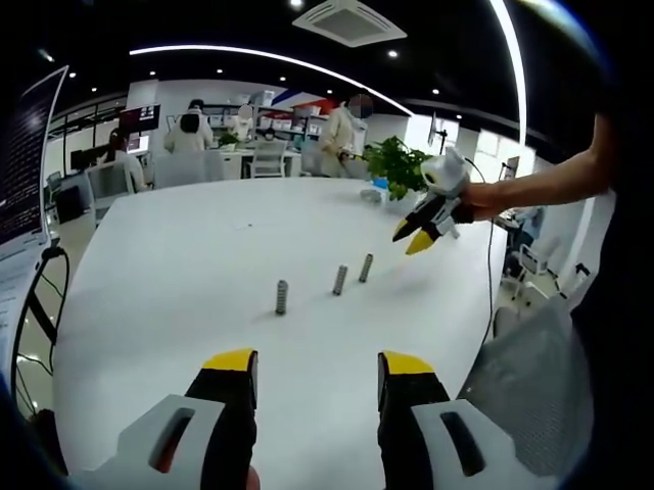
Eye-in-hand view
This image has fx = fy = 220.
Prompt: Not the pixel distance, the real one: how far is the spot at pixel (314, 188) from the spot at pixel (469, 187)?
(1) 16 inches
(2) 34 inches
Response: (2) 34 inches

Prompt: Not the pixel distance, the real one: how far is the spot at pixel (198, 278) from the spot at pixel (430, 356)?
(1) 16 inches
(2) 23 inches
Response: (1) 16 inches

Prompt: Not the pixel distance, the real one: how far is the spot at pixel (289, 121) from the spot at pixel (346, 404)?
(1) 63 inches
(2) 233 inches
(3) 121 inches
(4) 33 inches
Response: (2) 233 inches

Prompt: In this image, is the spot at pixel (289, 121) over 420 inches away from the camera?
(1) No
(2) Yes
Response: (1) No

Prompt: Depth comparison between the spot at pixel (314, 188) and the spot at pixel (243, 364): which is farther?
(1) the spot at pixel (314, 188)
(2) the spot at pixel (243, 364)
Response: (1) the spot at pixel (314, 188)

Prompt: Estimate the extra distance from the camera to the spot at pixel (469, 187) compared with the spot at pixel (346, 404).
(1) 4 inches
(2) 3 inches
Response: (1) 4 inches

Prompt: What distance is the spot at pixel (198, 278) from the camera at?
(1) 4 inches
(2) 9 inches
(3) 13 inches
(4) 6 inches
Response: (3) 13 inches

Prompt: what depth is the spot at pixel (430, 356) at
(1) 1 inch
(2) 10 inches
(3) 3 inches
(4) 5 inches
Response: (2) 10 inches

